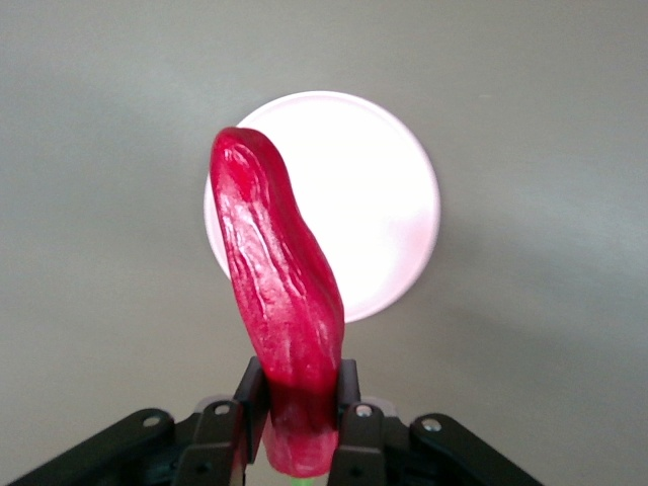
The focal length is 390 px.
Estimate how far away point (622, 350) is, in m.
0.346
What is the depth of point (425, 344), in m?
0.367
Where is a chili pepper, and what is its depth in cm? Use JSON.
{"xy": [287, 294], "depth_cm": 12.6}
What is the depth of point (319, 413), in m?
0.138
